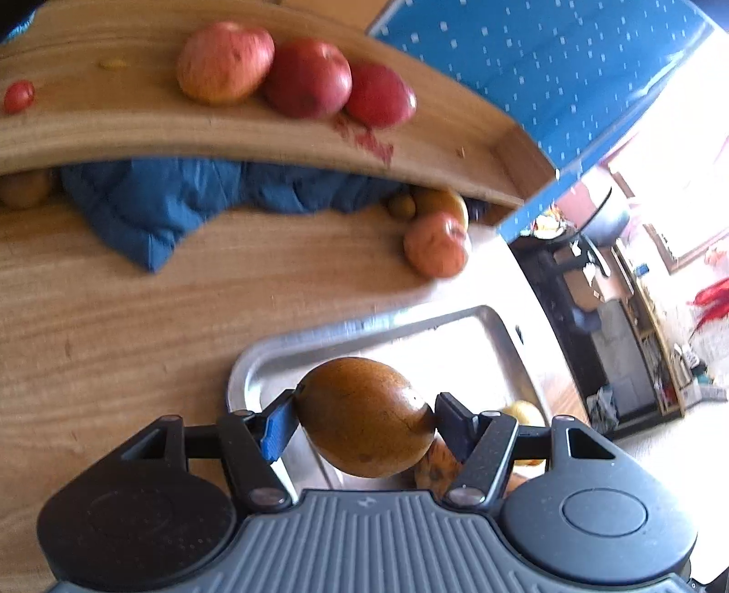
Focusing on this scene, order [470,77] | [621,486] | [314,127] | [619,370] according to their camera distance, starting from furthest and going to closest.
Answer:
[619,370]
[470,77]
[314,127]
[621,486]

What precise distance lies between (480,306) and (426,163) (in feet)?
0.520

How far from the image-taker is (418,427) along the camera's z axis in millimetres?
127

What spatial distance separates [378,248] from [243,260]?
133 millimetres

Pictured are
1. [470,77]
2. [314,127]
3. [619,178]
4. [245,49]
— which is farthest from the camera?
[619,178]

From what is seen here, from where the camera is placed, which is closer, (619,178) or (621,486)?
(621,486)

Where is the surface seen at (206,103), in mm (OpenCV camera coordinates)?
(-109, -145, 175)

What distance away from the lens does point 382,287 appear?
291 mm

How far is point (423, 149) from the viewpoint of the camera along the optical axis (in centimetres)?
32.0

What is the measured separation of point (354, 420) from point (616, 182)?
2.669 meters

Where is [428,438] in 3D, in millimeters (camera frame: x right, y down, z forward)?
(25, 50, 132)

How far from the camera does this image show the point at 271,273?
0.236m

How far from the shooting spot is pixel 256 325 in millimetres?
212

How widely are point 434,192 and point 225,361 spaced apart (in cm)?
26.6

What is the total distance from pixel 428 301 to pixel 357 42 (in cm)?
25.5

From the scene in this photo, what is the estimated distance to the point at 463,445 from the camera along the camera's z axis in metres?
0.106

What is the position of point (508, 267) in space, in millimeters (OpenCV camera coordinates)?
(204, -72, 452)

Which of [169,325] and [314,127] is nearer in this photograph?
[169,325]

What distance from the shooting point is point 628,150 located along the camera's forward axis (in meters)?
1.675

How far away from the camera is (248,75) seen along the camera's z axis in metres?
0.164

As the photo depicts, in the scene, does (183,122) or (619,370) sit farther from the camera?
(619,370)

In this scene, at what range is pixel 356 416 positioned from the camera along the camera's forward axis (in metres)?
0.122

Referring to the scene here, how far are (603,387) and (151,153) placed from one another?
2.730 metres
